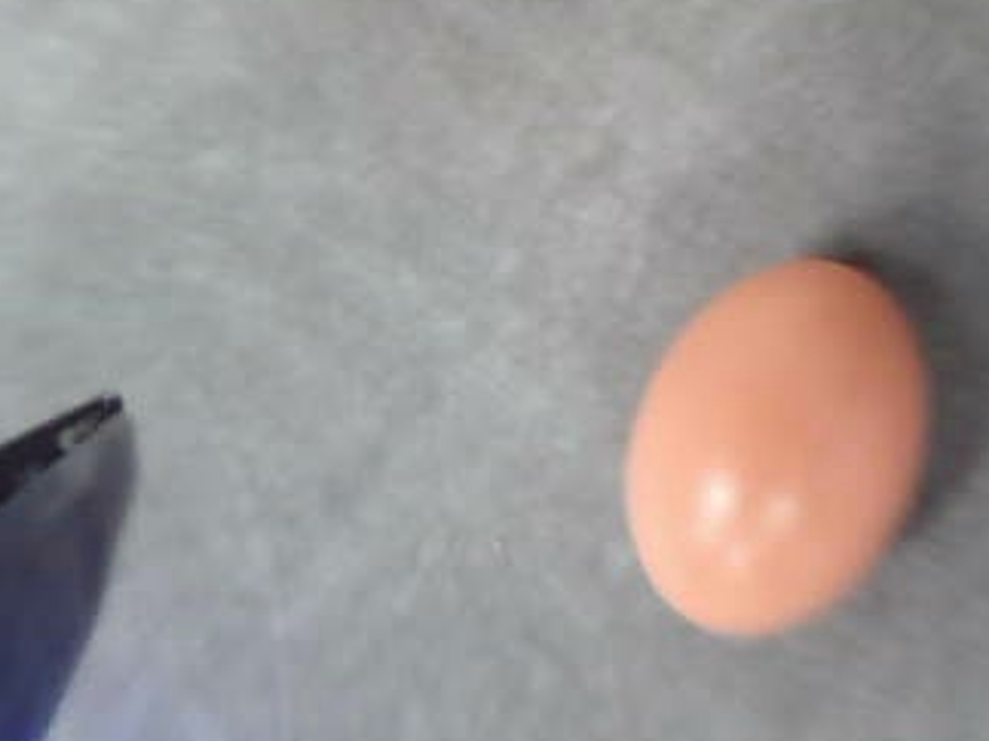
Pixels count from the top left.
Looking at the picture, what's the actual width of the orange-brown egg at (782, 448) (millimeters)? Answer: approx. 47 mm
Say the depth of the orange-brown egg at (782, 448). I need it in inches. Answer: approx. 8.0 in
